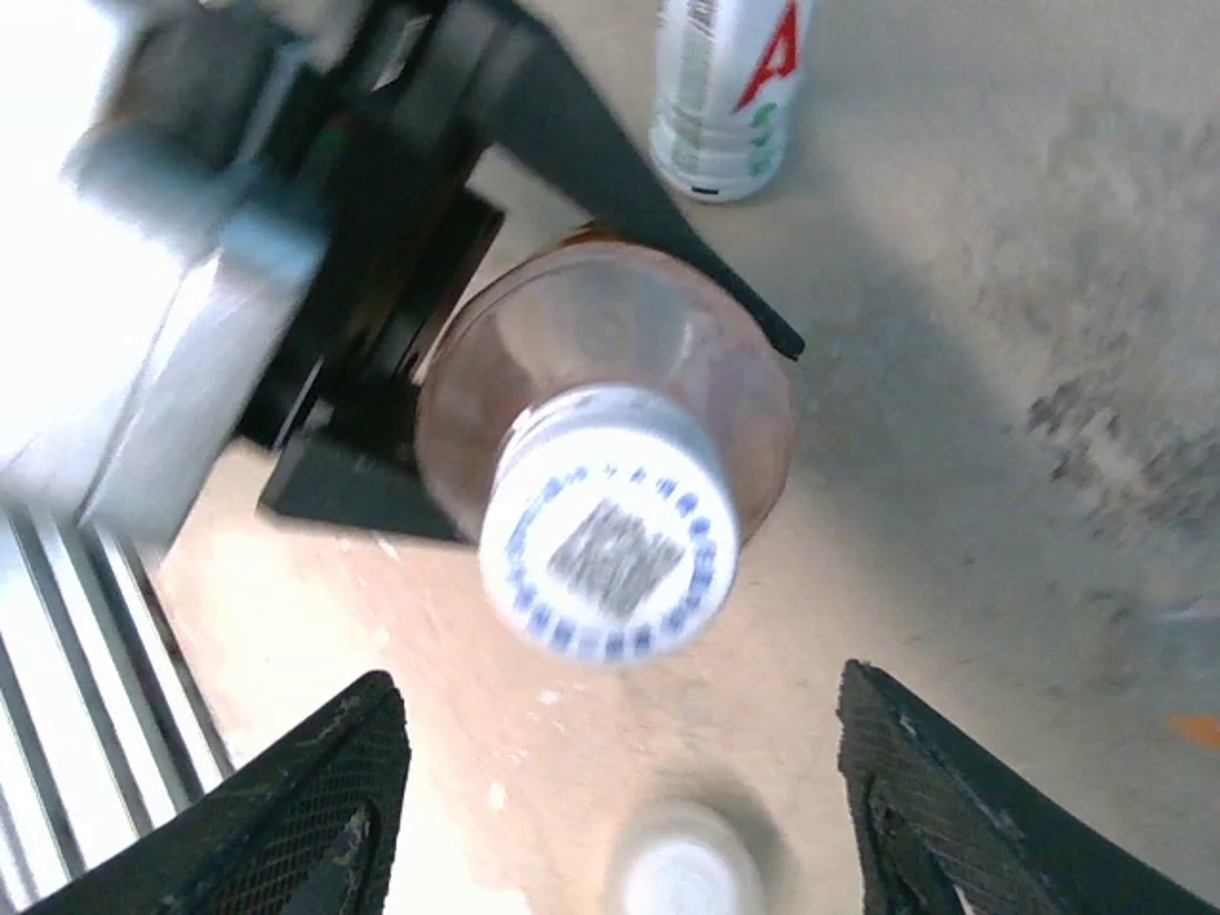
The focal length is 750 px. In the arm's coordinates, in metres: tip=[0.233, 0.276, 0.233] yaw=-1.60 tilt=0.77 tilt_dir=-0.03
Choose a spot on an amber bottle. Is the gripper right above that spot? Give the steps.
Amber bottle: at (744, 382)
Where the gripper would land: (626, 682)
Offset right in the image ~ 0.021 m
Offset up in the image ~ 0.050 m
Image right, in the arm's axes = (cos(yaw), sin(yaw)) = (cos(-1.60), sin(-1.60)) = (-0.029, -1.000)
Image up, in the arm's axes = (-sin(yaw), cos(yaw)) = (1.000, -0.029)
Move = offset right * image right + offset up * image up = 0.021 * (-0.029, -1.000) + 0.050 * (1.000, -0.029) = (0.049, -0.022) m
New position = tip + move = (0.233, 0.276) + (0.049, -0.022) = (0.282, 0.254) m
Length of the move = sqrt(0.049**2 + (-0.022)**2) = 0.054 m
Lined up (within 0.02 m)? 0.054 >= 0.02, so no
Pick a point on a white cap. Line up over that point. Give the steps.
White cap: at (610, 549)
Where the gripper would land: (626, 682)
Offset right in the image ~ -0.001 m
Offset up in the image ~ 0.018 m
Image right, in the arm's axes = (cos(yaw), sin(yaw)) = (cos(-1.60), sin(-1.60)) = (-0.029, -1.000)
Image up, in the arm's axes = (-sin(yaw), cos(yaw)) = (1.000, -0.029)
Move = offset right * image right + offset up * image up = -0.001 * (-0.029, -1.000) + 0.018 * (1.000, -0.029) = (0.018, 0.000) m
New position = tip + move = (0.233, 0.276) + (0.018, 0.000) = (0.251, 0.276) m
Length of the move = sqrt(0.018**2 + 0.000**2) = 0.018 m
Lined up to begin with (within 0.02 m)? 0.018 < 0.02, so yes
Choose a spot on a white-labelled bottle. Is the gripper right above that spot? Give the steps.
White-labelled bottle: at (734, 98)
Where the gripper would land: (626, 682)
Offset right in the image ~ 0.046 m
Offset up in the image ~ 0.226 m
Image right, in the arm's axes = (cos(yaw), sin(yaw)) = (cos(-1.60), sin(-1.60)) = (-0.029, -1.000)
Image up, in the arm's axes = (-sin(yaw), cos(yaw)) = (1.000, -0.029)
Move = offset right * image right + offset up * image up = 0.046 * (-0.029, -1.000) + 0.226 * (1.000, -0.029) = (0.225, -0.053) m
New position = tip + move = (0.233, 0.276) + (0.225, -0.053) = (0.458, 0.223) m
Length of the move = sqrt(0.225**2 + (-0.053)**2) = 0.231 m
Lined up (within 0.02 m)? 0.231 >= 0.02, so no
